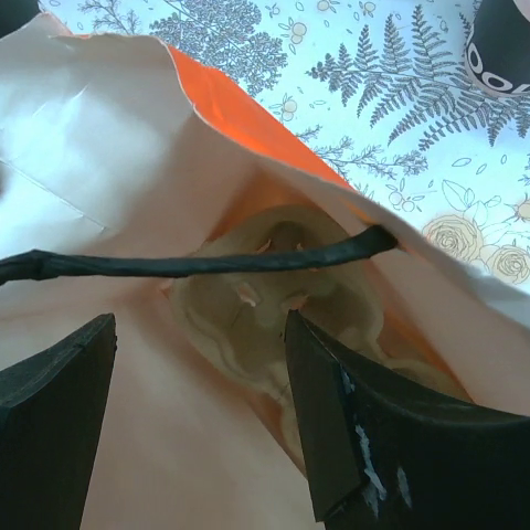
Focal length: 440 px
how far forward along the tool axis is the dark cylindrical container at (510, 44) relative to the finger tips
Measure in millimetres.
167mm

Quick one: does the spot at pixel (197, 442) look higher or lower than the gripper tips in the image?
lower

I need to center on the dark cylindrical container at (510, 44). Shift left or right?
right

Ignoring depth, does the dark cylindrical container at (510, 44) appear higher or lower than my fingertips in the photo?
higher

